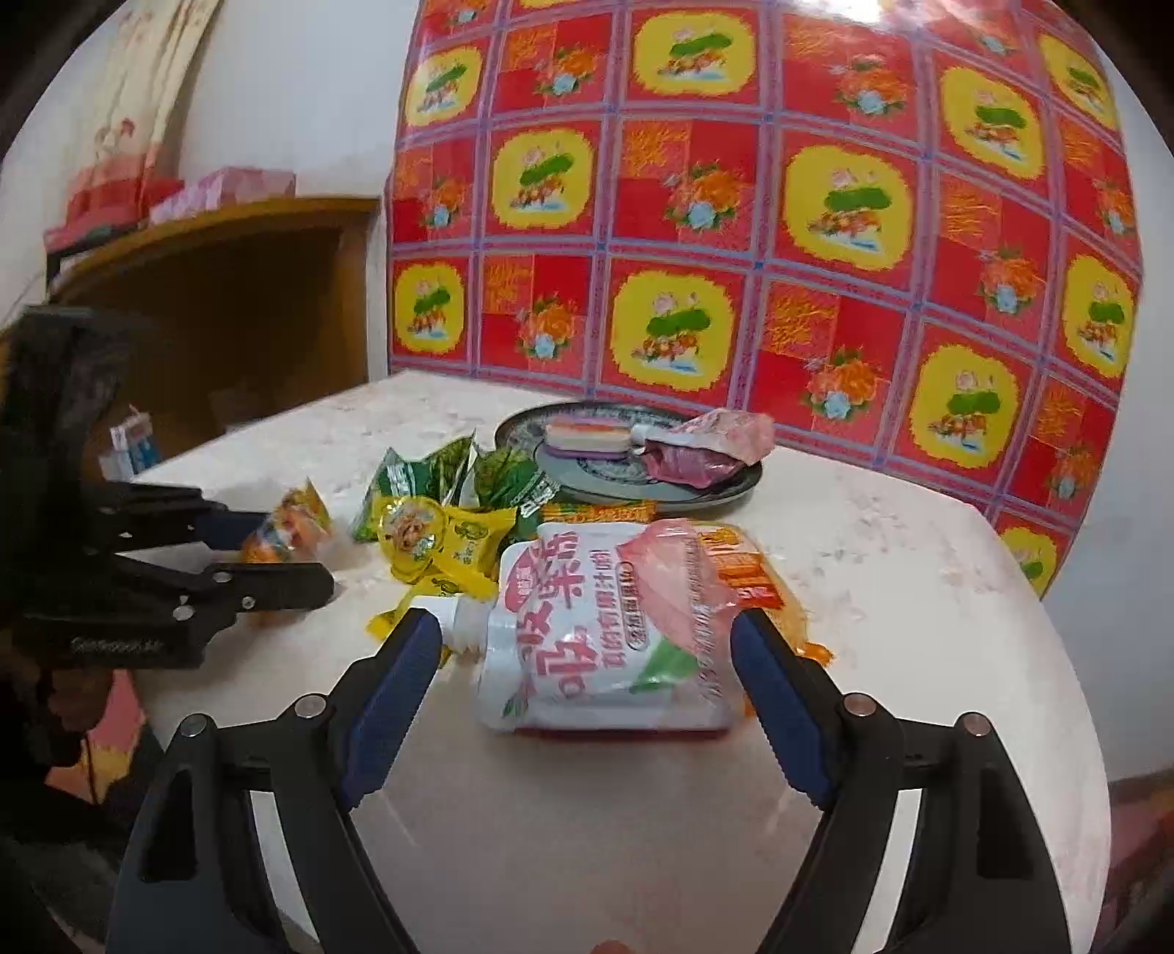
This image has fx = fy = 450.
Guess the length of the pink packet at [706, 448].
3.3in

